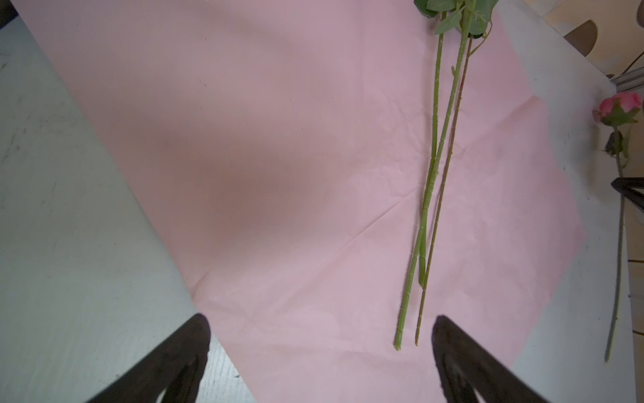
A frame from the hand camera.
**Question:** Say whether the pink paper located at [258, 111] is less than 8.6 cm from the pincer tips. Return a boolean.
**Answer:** false

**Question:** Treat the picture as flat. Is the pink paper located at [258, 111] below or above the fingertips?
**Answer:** above

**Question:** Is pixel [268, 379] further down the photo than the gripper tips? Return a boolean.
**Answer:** true

